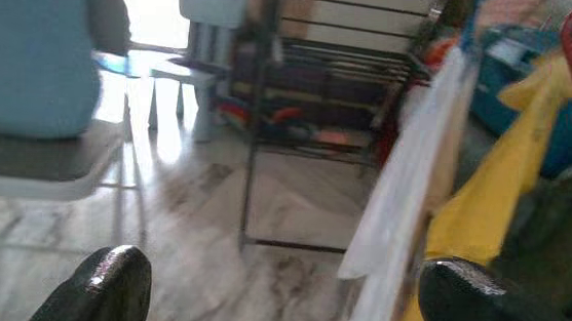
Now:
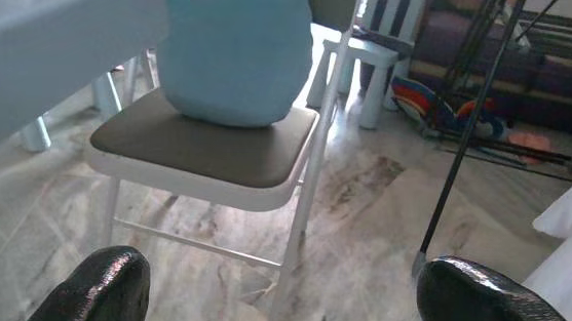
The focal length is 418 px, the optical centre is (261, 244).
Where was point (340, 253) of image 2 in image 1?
[177, 243]
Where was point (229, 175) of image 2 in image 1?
[37, 175]
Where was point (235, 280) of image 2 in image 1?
hidden
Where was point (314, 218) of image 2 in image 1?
[155, 219]
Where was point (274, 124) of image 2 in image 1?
[81, 135]
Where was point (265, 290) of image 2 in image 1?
hidden
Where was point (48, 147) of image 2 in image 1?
out of view
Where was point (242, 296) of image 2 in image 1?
hidden
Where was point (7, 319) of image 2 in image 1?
out of view
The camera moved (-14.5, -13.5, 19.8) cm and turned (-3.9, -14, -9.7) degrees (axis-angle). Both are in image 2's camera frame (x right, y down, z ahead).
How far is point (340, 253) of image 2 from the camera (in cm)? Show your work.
Match in image 1: (177, 243)
Lens distortion: small
With the camera's turn undone = (177, 243) rotated by (3.9, 14, 9.7) degrees = (283, 209)
Disparity in x = 283 − 340 = -57 px
Pixels from centre = 283 − 261 = 22 px
Depth = (focal length × move right − pixels from centre × move ahead) ÷ disparity = (418 × (-14.5) − 22 × 19.8) ÷ (-57) = (-6061 − 435.6) ÷ (-57) = -6496.6 ÷ (-57) = 114.0 cm
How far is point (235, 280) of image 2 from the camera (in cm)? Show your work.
Match in image 1: hidden, so can't triangulate
Depth ≈ 103.8 cm
